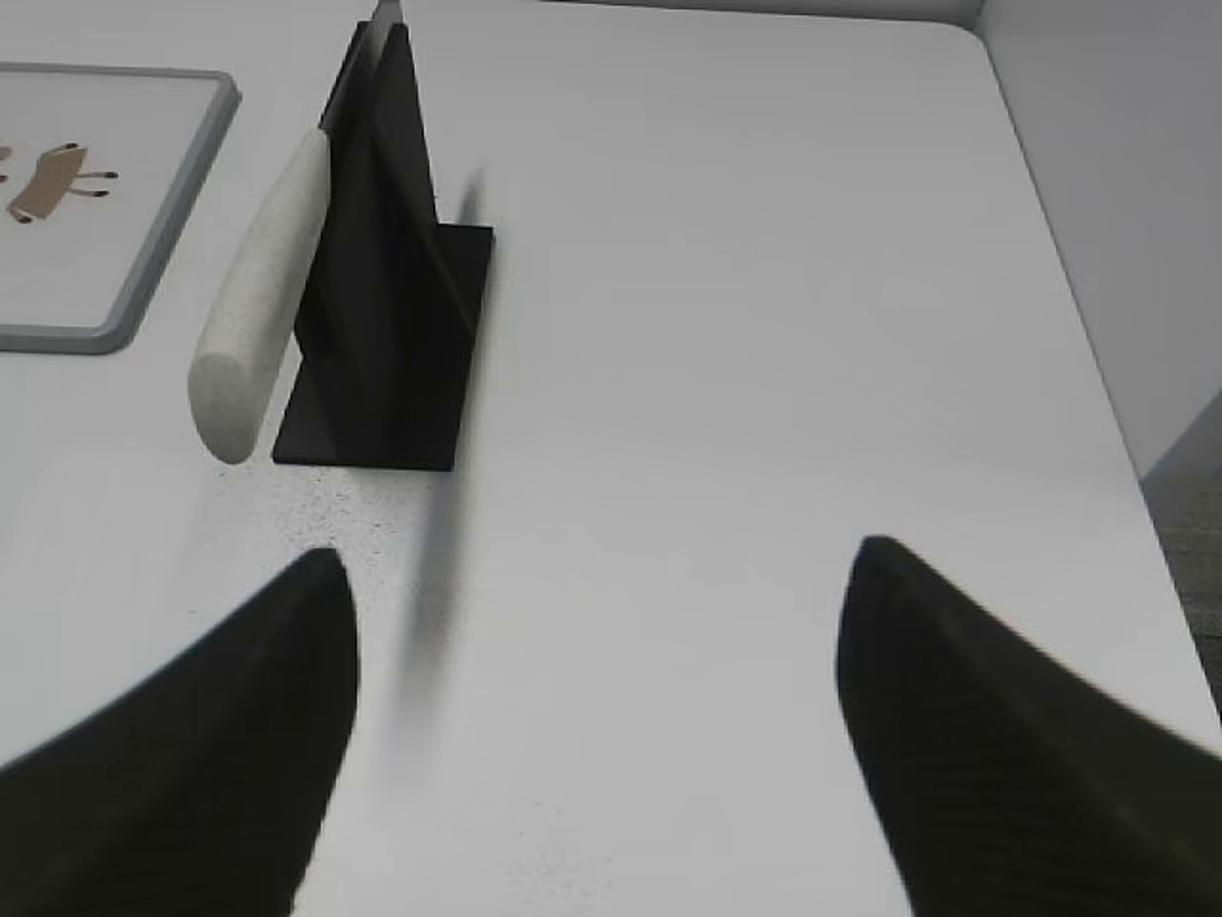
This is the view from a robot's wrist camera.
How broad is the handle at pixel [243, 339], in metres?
About 0.022 metres across.
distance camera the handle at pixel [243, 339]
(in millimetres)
I'd estimate 260 millimetres.
